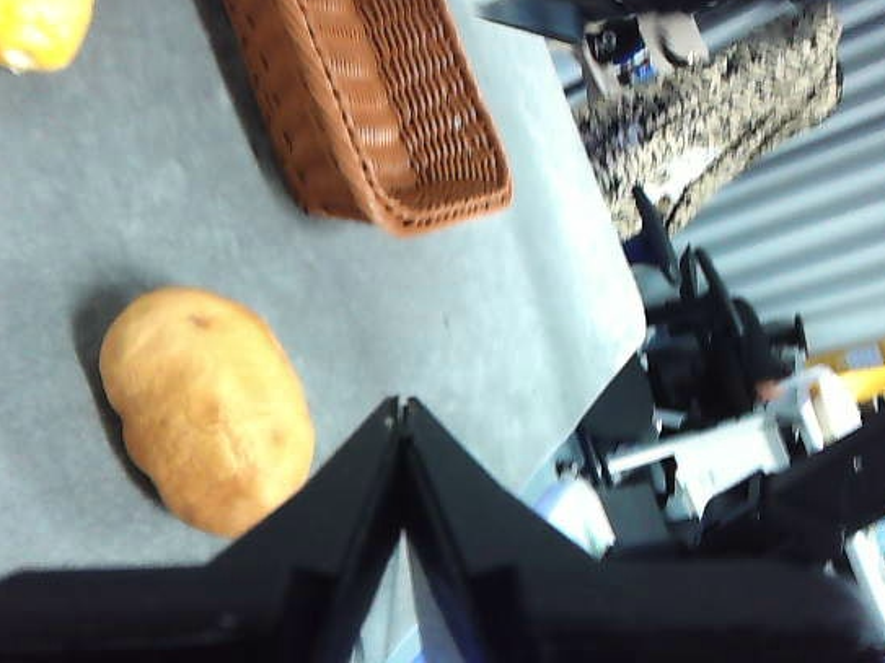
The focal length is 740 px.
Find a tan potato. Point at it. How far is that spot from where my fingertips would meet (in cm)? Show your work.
Where the fingertips would meet: at (399, 422), depth ≈ 13.3 cm
Tan potato: at (201, 385), depth ≈ 24.2 cm
Ahead = object depth − fingertip depth = 24.2 − 13.3 = 10.9 cm
Right of the fingertips ≈ -6.5 cm
Down from the fingertips ≈ 1.0 cm
Total distance = √(ahead² + right² + down²) = √(10.9² + (-6.5)² + 1.0²) = 12.7 cm
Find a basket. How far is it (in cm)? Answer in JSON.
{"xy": [382, 132], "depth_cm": 48.8}
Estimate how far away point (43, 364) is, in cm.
25.0
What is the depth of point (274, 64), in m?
0.362
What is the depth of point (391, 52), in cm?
50.5
